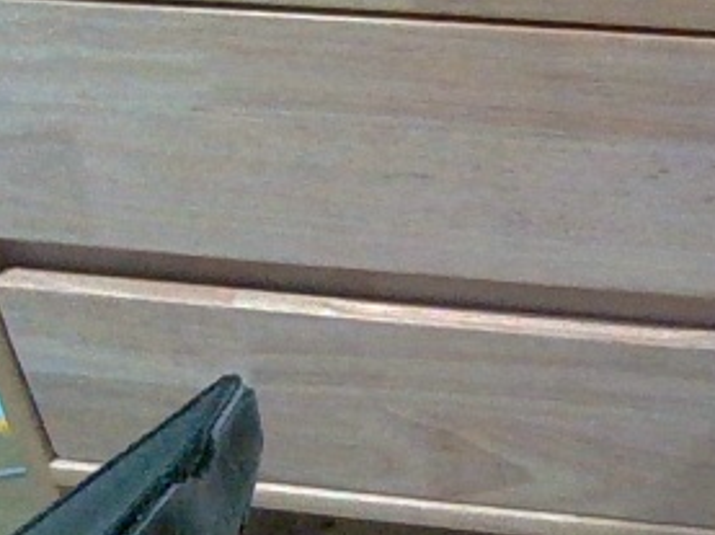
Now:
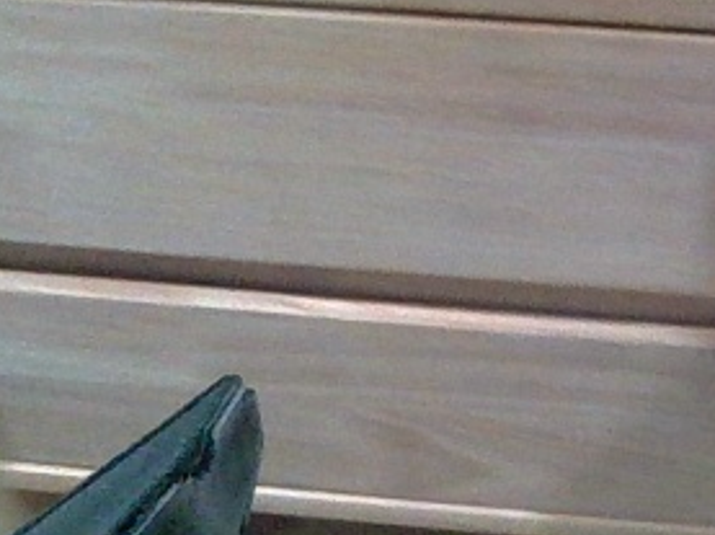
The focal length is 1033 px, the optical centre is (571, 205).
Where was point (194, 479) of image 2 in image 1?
on the gripper
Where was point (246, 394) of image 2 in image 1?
on the gripper
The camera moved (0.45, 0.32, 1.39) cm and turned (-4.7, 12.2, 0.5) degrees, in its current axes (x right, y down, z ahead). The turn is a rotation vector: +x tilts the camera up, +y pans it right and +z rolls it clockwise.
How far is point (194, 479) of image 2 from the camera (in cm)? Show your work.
Match in image 1: it moves with the camera, so can't triangulate
Depth by eye ~ 8.6 cm
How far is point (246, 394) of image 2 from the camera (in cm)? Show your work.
Match in image 1: it moves with the camera, so can't triangulate
Depth by eye ~ 9.9 cm
